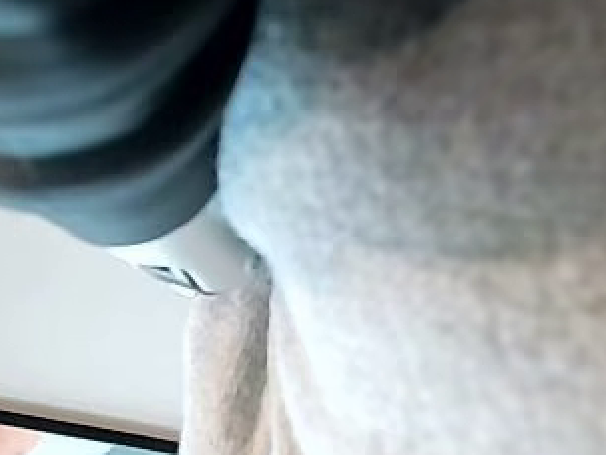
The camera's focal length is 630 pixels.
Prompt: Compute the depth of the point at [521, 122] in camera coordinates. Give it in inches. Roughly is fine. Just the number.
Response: 3

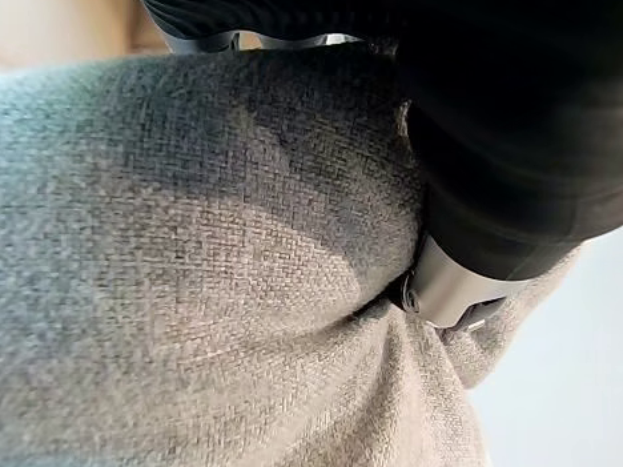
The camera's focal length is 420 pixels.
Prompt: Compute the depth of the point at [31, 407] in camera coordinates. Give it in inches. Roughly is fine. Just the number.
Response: 3

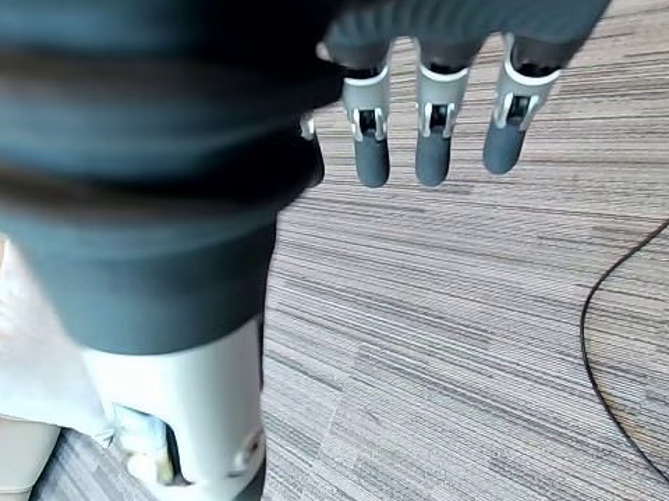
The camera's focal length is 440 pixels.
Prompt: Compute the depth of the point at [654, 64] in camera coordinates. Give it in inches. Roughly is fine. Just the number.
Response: 26

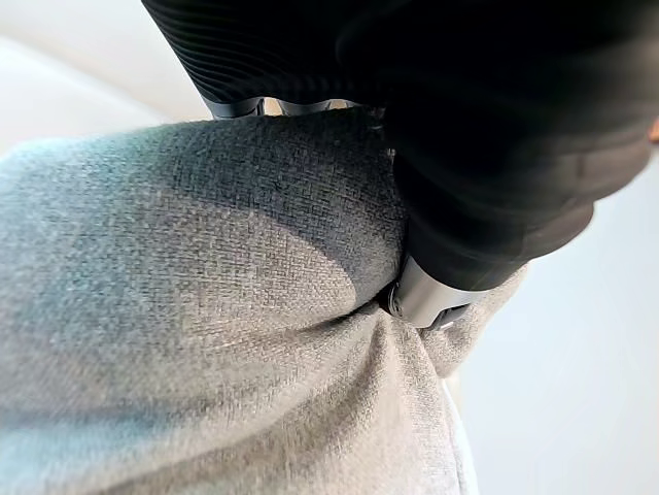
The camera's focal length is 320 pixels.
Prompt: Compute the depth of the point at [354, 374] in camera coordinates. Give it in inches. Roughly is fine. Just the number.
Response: 3

